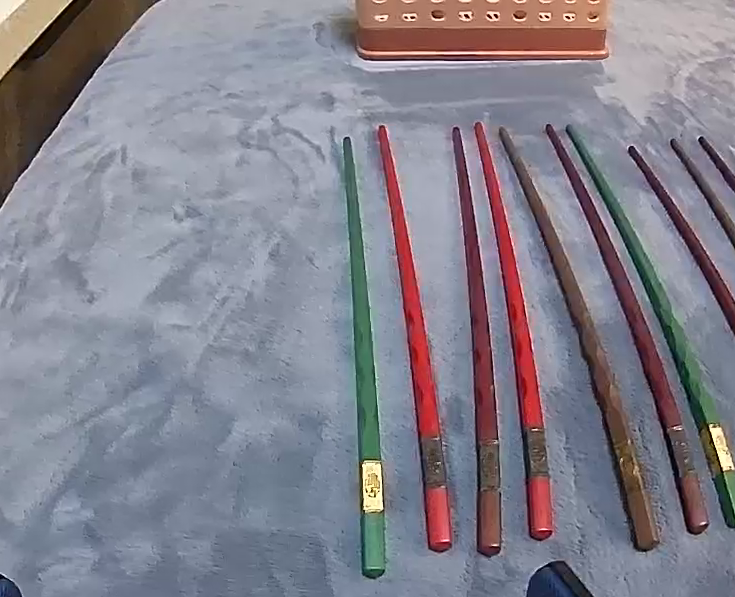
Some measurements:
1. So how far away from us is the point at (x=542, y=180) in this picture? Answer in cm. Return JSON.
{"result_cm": 31.0}
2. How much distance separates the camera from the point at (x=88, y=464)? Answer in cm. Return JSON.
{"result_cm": 21.1}
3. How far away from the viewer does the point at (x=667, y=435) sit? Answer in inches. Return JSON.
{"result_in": 8.1}
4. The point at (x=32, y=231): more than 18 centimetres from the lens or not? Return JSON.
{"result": true}
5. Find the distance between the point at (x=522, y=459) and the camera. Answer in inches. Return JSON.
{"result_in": 8.1}
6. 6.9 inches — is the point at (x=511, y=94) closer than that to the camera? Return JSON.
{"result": false}
